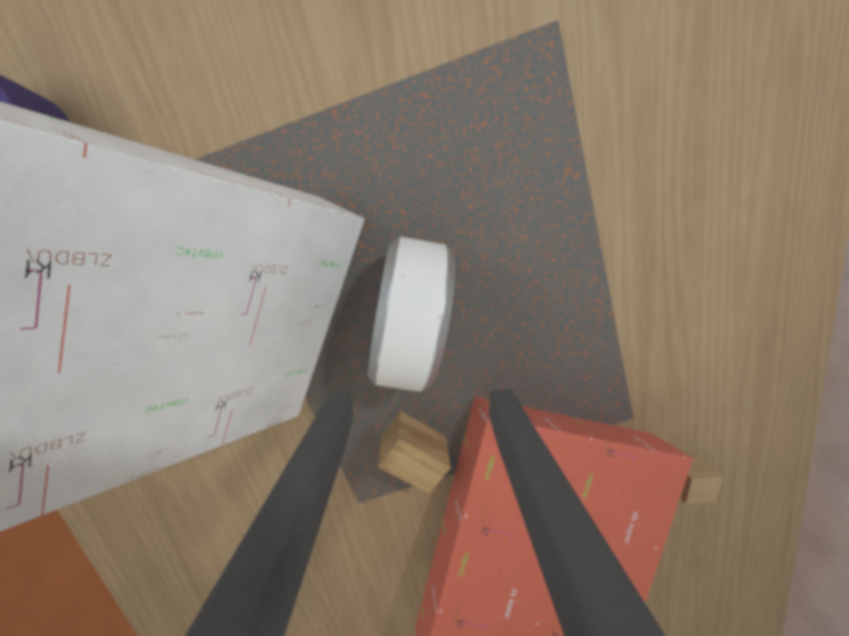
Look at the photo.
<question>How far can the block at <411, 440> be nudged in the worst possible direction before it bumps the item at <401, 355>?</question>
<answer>48 mm</answer>
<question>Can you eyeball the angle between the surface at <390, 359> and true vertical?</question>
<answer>73 degrees</answer>
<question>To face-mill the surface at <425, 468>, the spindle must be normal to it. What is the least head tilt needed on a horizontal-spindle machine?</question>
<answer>90 degrees</answer>
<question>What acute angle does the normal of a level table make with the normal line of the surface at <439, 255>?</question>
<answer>69 degrees</answer>
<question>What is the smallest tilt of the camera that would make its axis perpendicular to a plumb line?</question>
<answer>72 degrees</answer>
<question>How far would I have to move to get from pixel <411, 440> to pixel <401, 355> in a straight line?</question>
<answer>104 mm</answer>
